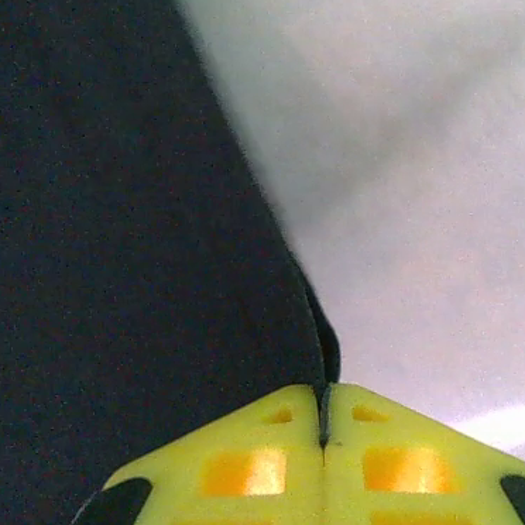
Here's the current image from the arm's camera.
- the black cloth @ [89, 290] forward separation from the fingertips along the gripper's pointing direction: 6.9 centimetres
- the black cloth left-right relation to gripper: left
